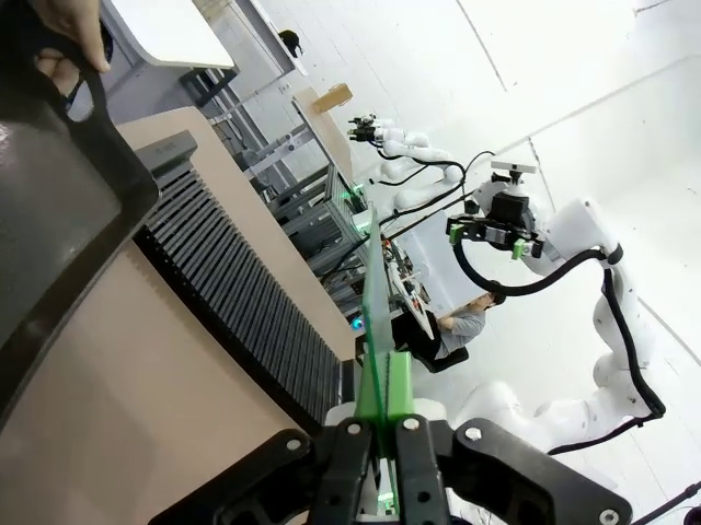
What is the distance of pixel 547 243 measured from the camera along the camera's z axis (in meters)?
0.65

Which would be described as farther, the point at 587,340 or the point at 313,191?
the point at 587,340

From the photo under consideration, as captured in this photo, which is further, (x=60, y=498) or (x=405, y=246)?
(x=405, y=246)

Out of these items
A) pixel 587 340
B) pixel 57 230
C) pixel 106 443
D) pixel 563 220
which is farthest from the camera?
pixel 587 340

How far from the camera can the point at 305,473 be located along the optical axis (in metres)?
0.10

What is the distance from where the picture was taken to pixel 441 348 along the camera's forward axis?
10.403 feet

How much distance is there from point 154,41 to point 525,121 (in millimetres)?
4107

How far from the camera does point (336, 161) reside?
210.7cm

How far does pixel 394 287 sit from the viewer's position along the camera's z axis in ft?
8.27

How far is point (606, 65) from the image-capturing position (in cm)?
335.1

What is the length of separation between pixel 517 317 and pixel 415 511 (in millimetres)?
4040

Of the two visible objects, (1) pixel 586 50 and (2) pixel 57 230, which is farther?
(1) pixel 586 50

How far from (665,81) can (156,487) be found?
18.287 ft

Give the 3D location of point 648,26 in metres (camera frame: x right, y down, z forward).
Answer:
(3.417, -2.768, 2.975)

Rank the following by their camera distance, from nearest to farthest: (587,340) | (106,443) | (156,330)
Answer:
(106,443)
(156,330)
(587,340)

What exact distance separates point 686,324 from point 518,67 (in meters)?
2.97

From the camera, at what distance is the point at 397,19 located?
3291 millimetres

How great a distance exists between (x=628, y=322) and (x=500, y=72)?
12.211 feet

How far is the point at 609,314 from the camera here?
2.245 ft

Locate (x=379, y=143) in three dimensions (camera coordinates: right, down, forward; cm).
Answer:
(17.6, -75.7, 233.3)

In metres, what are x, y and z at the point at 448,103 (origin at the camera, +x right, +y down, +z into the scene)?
(1.006, -1.695, 3.762)

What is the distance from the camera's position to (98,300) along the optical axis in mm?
291

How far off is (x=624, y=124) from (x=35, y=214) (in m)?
5.19
